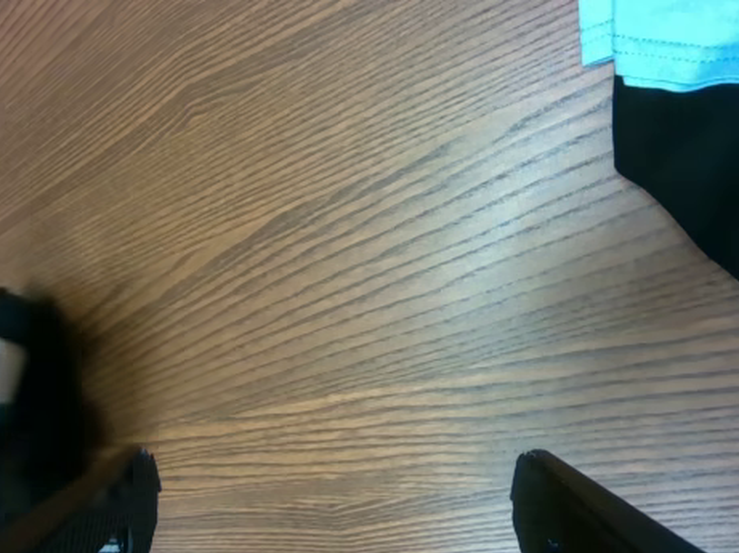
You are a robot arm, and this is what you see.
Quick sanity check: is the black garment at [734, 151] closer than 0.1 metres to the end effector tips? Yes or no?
No
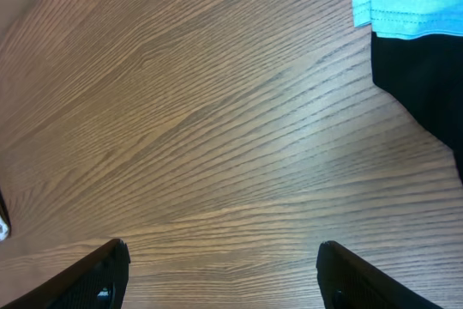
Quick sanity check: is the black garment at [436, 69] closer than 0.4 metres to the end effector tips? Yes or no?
Yes
